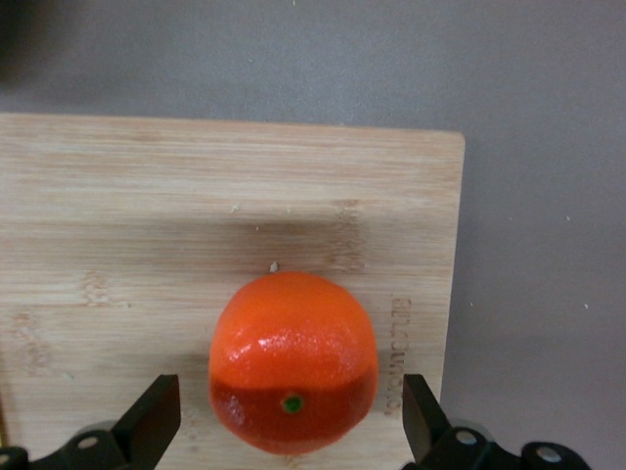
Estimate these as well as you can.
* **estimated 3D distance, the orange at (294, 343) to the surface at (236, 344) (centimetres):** 2.3
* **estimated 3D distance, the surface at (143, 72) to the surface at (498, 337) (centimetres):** 23.5
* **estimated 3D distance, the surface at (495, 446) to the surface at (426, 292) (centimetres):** 9.6
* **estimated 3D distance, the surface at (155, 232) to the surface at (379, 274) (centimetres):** 11.1
